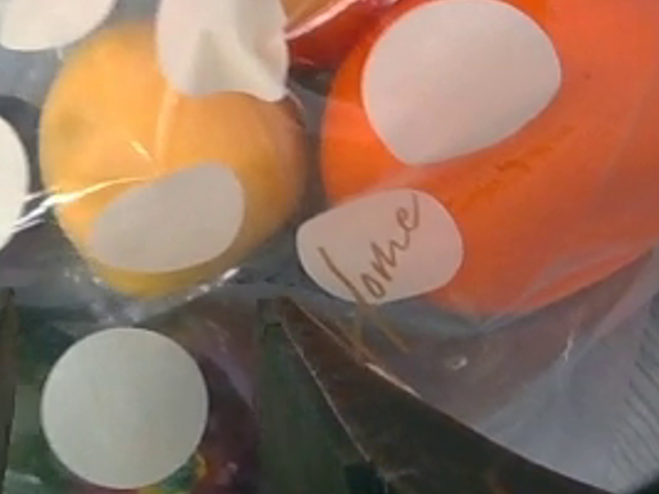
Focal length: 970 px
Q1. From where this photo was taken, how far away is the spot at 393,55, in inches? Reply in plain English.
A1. About 6in from the camera.

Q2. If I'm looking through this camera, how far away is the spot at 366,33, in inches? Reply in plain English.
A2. 6in, roughly.

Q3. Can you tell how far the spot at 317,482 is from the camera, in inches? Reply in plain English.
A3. I'd estimate 4in.

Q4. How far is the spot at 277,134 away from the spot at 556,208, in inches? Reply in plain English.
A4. Close to 2in.

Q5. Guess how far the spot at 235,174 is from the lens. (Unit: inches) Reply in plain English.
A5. That's 6in.

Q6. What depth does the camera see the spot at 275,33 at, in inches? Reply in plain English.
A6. 6in, roughly.

